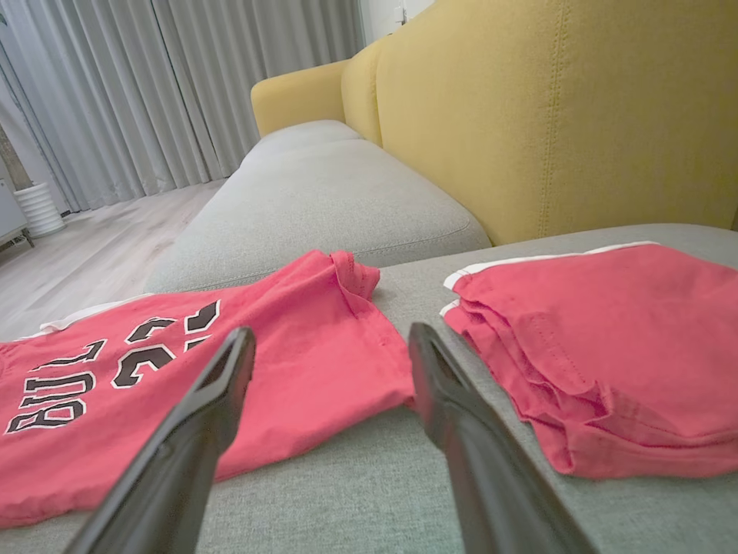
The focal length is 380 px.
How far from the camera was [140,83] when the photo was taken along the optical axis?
3.001 metres

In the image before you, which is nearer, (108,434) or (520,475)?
(520,475)

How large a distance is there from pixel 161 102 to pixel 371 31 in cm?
177.9

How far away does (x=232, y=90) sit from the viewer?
3.161 meters

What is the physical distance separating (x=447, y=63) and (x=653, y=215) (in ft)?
1.363

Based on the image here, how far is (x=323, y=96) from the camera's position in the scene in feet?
8.265

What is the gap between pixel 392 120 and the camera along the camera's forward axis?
125.9 centimetres

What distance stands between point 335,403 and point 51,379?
0.243m

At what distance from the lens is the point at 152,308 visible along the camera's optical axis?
35.9 cm

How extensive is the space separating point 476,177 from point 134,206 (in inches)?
125.53

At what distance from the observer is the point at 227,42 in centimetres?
302.9

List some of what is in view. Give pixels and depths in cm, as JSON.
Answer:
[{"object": "jersey", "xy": [88, 416], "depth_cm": 21.0}]

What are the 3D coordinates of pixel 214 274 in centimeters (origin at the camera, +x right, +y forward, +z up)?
(-23.0, 54.5, 0.4)

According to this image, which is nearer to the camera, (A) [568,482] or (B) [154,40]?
(A) [568,482]

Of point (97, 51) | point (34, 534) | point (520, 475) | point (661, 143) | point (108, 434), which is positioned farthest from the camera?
point (97, 51)

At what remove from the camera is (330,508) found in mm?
161

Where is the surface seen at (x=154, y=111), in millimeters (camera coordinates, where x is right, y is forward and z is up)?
(-1796, 3095, 1393)

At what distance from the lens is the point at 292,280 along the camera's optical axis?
0.298 m
